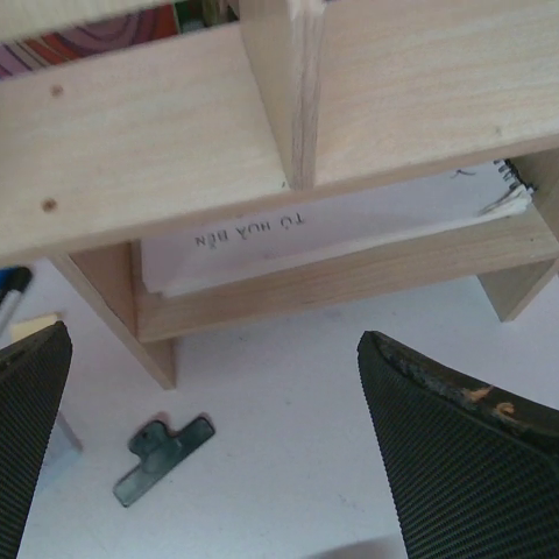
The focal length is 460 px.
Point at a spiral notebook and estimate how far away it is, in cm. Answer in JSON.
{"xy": [195, 259], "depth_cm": 34.9}
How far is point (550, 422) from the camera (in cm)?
7.5
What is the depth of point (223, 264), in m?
0.344
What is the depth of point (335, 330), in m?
0.449
